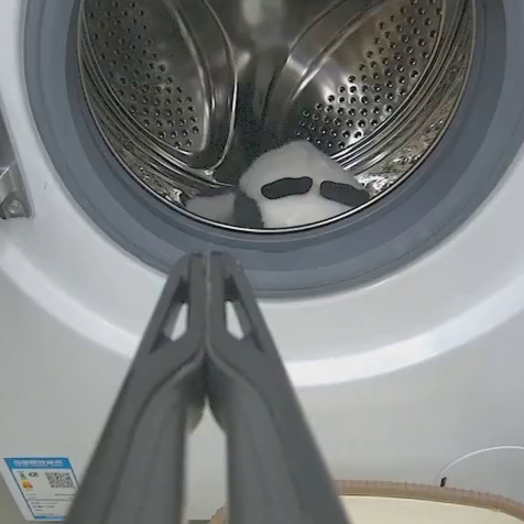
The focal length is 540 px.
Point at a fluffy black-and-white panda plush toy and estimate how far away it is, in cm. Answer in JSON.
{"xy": [293, 192], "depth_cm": 55.3}
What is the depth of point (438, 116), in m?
0.434
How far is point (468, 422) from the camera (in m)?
0.477
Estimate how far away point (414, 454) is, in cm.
50.4
